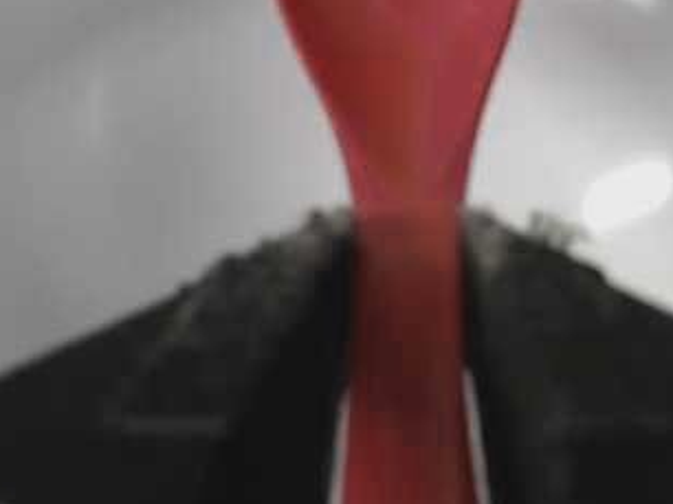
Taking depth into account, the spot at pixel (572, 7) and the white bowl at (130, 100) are 78 mm apart.
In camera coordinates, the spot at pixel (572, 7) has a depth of 246 mm.
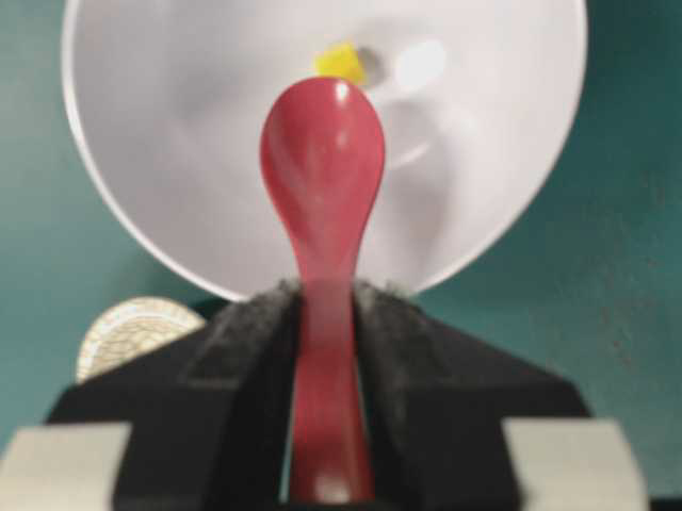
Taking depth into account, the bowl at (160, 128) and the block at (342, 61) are 64 mm apart.
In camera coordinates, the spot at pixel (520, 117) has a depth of 214 mm.
